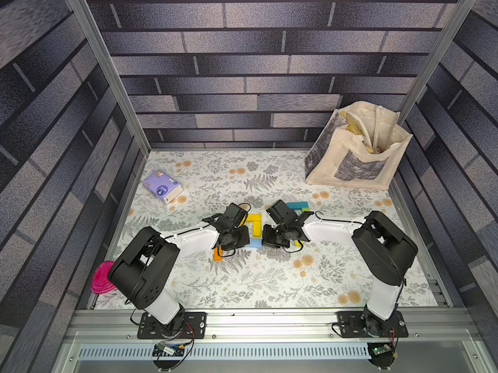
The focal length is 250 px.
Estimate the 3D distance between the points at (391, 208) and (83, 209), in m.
1.153
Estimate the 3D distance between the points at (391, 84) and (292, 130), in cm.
44.6
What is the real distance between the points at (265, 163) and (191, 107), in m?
0.423
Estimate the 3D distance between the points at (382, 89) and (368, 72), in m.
0.111
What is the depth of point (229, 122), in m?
1.157
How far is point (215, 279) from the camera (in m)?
0.844
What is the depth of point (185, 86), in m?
1.011
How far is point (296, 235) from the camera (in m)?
0.694
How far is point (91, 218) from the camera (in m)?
0.853
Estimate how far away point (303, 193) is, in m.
1.075
